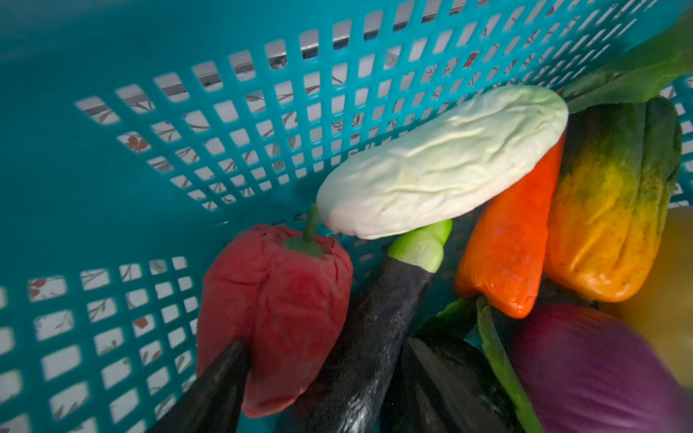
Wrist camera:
[request] Nearer to camera: pixel (603,276), or pixel (225,314)?
(A) pixel (603,276)
(B) pixel (225,314)
[reply] B
[request] What's the depth to pixel (411,19)?
(A) 0.078 metres
(B) 0.151 metres
[reply] A
[request] what is distance of pixel (221,203) to the camera
(A) 0.070 metres
(B) 0.220 metres
(C) 0.124 metres
[reply] C
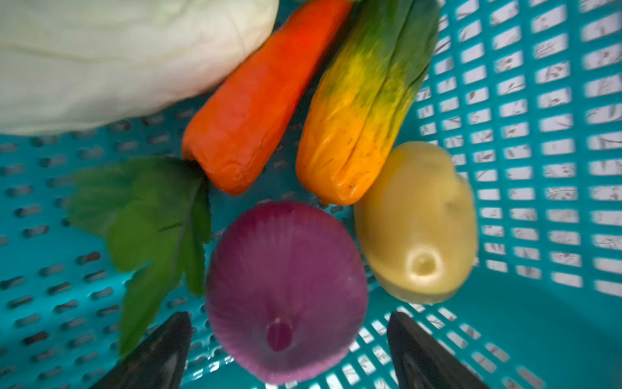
[request] Nearer to camera: pixel (68,119), or pixel (377,265)?
(A) pixel (377,265)
(B) pixel (68,119)
[reply] B
[request] What's the depth to pixel (298,22)?
(A) 0.469 metres
(B) 0.988 metres
(C) 0.223 metres
(D) 0.106 metres
[reply] D
[request] what is distance of pixel (331,351) to the camera
(A) 0.055 metres
(B) 0.088 metres
[reply] B
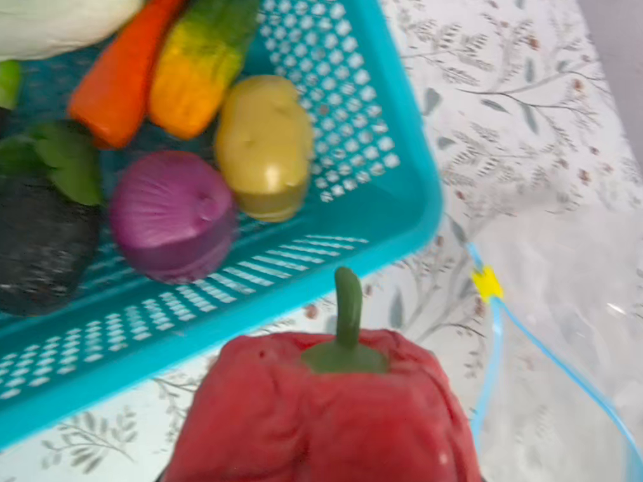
[request] Nearer to camera: pixel (298,394), or pixel (319,329)?
(A) pixel (298,394)
(B) pixel (319,329)
[reply] A
[request] What's the depth to pixel (612,152)?
(A) 1.053 metres
(B) 2.194 metres
(C) 4.573 metres
(D) 0.505 metres
[reply] D
[request] what is distance of pixel (570,472) to the camera
(A) 0.403 metres
(B) 0.284 metres
[reply] A
